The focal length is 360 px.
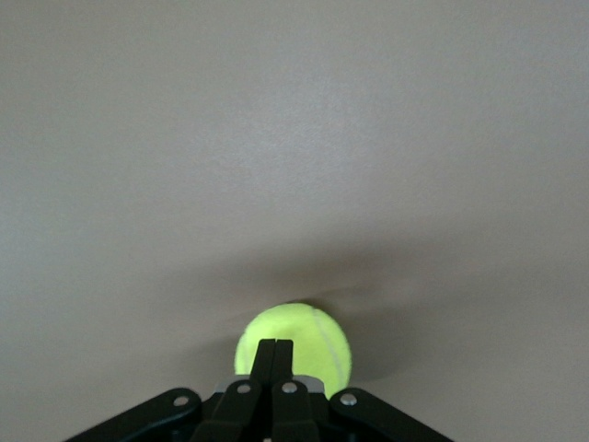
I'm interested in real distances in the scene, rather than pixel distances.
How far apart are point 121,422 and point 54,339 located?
187 mm

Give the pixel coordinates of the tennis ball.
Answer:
(296, 342)

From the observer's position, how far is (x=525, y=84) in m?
0.218

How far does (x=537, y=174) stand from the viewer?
222 mm

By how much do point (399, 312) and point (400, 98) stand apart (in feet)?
0.447

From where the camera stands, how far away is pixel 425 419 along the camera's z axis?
23.6 cm

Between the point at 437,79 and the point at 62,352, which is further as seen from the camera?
the point at 62,352

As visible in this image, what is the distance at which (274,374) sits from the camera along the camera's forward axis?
13.1 cm

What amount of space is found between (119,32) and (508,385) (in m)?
0.340

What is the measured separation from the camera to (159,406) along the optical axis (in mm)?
106

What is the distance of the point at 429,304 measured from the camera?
231mm

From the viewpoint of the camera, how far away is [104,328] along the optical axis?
0.241 m

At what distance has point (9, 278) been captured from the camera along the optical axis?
24.1 centimetres

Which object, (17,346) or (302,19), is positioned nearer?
(302,19)

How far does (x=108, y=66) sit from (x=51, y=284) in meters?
0.150

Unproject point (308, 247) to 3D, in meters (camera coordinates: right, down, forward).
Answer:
(0.007, 0.014, 0.231)

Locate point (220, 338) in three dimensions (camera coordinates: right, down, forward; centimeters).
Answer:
(-5.1, 7.6, 23.8)
